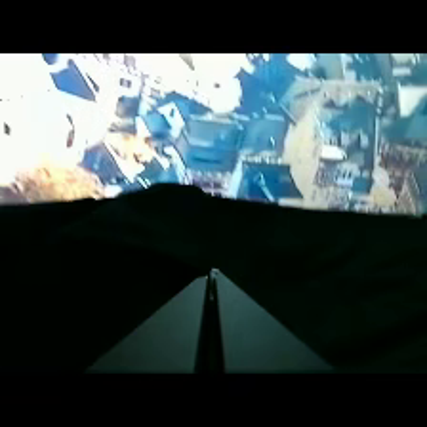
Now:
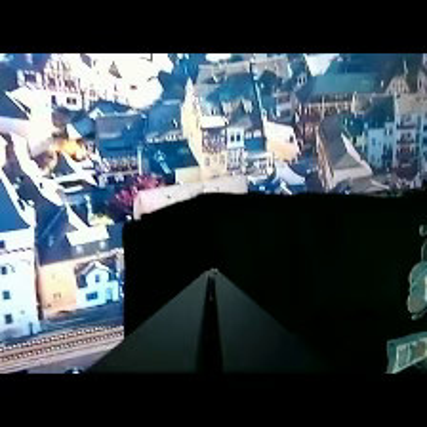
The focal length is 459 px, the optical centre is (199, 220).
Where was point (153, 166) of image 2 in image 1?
[252, 190]
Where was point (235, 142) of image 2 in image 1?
[345, 179]
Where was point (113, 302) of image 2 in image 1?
hidden
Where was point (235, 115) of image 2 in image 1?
[350, 149]
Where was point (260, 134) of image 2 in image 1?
[368, 175]
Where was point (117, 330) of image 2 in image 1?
hidden
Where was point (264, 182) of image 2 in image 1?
hidden
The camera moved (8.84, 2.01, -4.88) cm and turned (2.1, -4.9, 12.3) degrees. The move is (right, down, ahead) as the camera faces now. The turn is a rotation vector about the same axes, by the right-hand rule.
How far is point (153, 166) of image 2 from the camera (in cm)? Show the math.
In image 1: (252, 190)
Lens distortion: small
Without the rotation = (252, 190) rotated by (-2.1, 4.9, -12.3) degrees = (286, 192)
Shift in x = 286 − 153 = 133 px
Pixels from centre = 286 − 199 = 87 px
Depth = (focal length × move right − pixels from centre × move ahead) / shift = (459 × 8.84 − 87 × (-4.88)) / 133 = (4057.56 − (-424.56)) / 133 = 4482.12 / 133 = 33.7 cm
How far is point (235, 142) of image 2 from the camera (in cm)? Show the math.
In image 1: (345, 179)
Lens distortion: small
Without the rotation = (345, 179) rotated by (-2.1, 4.9, -12.3) degrees = (378, 160)
Shift in x = 378 − 235 = 143 px
Pixels from centre = 378 − 199 = 179 px
Depth = (focal length × move right − pixels from centre × move ahead) / shift = (459 × 8.84 − 179 × (-4.88)) / 143 = (4057.56 − (-873.52)) / 143 = 4931.08 / 143 = 34.5 cm
